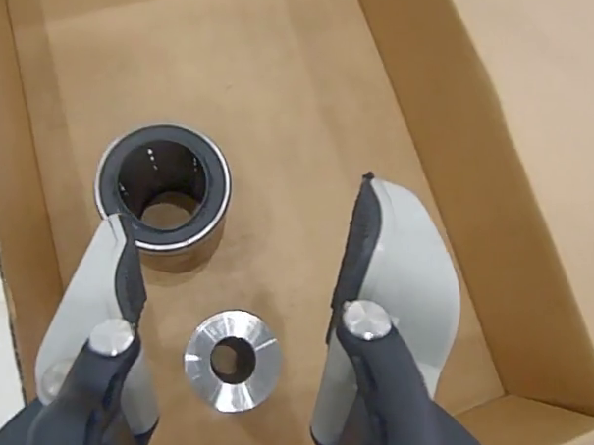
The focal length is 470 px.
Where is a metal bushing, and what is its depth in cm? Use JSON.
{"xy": [166, 176], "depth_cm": 20.8}
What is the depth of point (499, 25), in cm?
21.3
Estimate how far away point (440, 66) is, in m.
0.224
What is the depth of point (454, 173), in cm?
23.2
